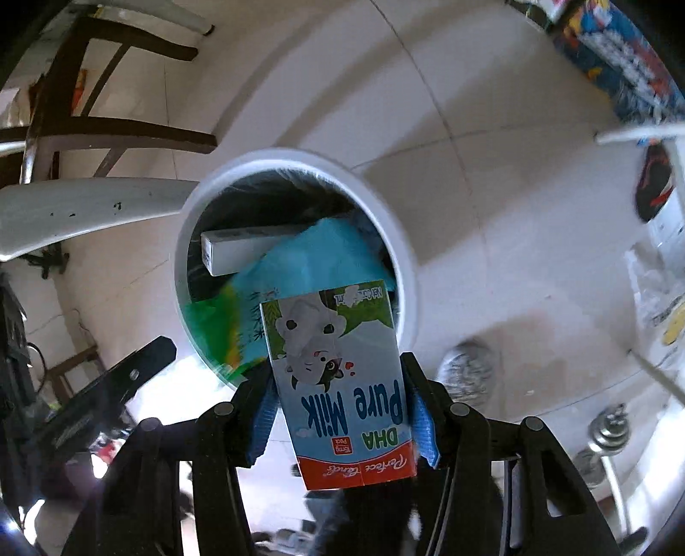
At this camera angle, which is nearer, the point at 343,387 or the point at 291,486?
the point at 343,387

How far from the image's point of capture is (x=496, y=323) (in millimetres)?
419

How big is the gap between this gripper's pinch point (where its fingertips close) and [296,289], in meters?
0.11

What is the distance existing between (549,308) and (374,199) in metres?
0.43

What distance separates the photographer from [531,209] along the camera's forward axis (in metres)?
0.35

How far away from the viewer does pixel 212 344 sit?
254 millimetres

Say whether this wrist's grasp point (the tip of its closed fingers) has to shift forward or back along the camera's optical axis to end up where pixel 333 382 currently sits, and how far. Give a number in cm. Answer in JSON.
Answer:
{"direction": "back", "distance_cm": 3.7}

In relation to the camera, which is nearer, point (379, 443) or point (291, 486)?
point (379, 443)

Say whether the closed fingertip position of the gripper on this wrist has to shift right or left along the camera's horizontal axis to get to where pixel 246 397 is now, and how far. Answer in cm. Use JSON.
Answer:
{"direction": "left", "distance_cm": 3.4}

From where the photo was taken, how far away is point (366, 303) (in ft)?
0.32

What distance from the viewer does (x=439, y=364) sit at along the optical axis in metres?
0.47

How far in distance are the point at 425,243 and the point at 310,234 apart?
0.26 meters

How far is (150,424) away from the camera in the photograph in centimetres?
6.1

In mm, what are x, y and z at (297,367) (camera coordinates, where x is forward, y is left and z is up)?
(94, 16, -29)

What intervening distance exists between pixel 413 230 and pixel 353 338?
0.37m

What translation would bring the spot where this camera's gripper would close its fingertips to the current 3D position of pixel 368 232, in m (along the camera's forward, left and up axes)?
(0.094, -0.023, 0.087)

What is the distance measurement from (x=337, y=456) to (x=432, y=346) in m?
0.42

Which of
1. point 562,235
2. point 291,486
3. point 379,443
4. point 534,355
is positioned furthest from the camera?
point 291,486

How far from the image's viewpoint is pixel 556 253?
1.145 ft

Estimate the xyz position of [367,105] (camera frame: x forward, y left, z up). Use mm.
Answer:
(380, -48, 327)

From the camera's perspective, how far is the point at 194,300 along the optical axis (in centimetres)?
26.8

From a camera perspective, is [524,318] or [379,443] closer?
[379,443]

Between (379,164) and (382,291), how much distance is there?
381 mm

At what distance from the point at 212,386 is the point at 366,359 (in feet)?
2.54

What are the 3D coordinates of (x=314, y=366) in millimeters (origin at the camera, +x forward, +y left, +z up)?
(94, 10, -28)

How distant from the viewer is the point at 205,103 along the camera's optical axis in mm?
463

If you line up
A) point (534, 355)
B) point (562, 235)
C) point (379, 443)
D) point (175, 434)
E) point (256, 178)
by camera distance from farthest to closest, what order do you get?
point (534, 355) → point (562, 235) → point (256, 178) → point (379, 443) → point (175, 434)
